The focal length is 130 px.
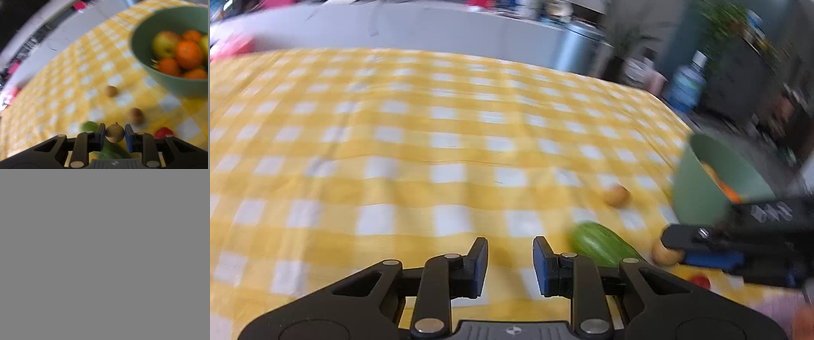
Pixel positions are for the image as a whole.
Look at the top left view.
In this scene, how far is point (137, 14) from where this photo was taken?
0.414 meters

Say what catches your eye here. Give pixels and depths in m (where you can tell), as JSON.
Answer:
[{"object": "small red fruit", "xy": [164, 133]}, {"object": "yellow checked cloth", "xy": [82, 76], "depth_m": 0.344}, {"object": "apple", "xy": [164, 44], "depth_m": 0.190}, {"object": "green bowl", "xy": [195, 88], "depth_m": 0.114}, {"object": "cucumber", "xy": [89, 126], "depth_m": 0.201}]

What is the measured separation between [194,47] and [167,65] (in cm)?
5.1

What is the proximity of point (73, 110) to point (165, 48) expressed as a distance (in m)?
0.228

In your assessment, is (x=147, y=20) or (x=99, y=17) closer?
(x=147, y=20)

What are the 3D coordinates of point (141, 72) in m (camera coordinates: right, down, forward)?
(0.074, -0.025, 0.249)

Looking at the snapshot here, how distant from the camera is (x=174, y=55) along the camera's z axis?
0.188 meters

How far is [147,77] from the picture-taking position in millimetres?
233

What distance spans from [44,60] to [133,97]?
68.12 inches

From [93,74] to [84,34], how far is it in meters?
1.450

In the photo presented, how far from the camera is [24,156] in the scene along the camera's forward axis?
54mm

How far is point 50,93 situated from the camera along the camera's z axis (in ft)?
1.286

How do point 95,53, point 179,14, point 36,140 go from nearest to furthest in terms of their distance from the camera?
point 179,14 → point 36,140 → point 95,53

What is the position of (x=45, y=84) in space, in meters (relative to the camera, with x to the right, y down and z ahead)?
(-0.221, -0.003, 0.454)

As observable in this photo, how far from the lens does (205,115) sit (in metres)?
0.139

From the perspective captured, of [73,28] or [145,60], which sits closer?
[145,60]

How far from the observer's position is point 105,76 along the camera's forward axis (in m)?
0.297

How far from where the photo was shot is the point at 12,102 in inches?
23.94
